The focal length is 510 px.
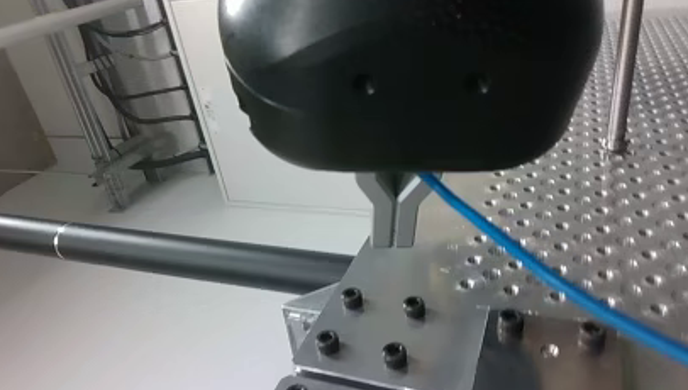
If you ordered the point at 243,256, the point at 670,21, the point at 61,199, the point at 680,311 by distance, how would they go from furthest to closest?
the point at 61,199 → the point at 670,21 → the point at 243,256 → the point at 680,311

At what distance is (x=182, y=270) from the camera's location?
14.16 inches

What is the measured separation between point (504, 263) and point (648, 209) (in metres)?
0.095

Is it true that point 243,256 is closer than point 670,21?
Yes

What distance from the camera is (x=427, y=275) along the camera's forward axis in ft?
0.834

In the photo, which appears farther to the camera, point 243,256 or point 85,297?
point 85,297

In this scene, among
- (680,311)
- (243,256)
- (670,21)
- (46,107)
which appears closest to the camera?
(680,311)

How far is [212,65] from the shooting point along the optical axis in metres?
1.587

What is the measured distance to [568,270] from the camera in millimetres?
244

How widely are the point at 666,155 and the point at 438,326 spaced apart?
221mm

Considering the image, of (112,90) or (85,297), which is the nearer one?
(85,297)

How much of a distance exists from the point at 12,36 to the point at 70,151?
93.2 cm

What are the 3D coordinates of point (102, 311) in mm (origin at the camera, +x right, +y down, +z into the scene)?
(-683, 329, 1468)

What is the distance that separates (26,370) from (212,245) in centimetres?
124.9

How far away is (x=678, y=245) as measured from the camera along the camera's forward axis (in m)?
0.251

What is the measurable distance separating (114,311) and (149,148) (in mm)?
801

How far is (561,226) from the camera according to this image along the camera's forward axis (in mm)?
280

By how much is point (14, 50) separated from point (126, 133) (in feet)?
2.037

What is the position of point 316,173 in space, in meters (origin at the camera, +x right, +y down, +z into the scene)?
(-0.089, -0.067, 1.638)

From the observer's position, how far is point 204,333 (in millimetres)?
1327

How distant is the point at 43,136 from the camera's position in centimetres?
237.4

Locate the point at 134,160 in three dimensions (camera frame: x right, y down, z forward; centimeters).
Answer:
(-79.7, -13.2, 199.2)

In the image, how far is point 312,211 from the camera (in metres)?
1.722
